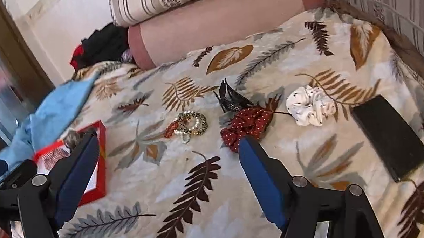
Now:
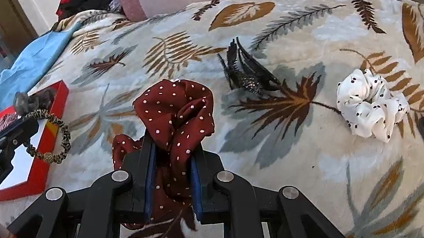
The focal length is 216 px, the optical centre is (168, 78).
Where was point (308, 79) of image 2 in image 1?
[273, 99]
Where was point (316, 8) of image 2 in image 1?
[283, 45]
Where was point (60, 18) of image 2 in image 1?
[76, 68]
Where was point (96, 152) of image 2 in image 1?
[140, 164]
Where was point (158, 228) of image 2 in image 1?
[190, 193]
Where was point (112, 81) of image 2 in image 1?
[141, 118]
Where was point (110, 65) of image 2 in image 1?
[135, 107]
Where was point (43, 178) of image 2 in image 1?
[103, 186]
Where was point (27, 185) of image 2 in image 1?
[93, 191]
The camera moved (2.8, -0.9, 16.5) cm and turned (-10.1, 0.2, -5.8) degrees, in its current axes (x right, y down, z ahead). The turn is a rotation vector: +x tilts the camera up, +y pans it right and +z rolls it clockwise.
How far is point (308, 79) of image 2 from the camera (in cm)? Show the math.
Match in image 1: (273, 99)
Lens distortion: too large to triangulate
Depth by eye ≈ 23.3 cm
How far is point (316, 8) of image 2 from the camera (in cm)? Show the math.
Match in image 1: (283, 45)
Lens distortion: too large to triangulate
Depth by eye ≈ 34.1 cm
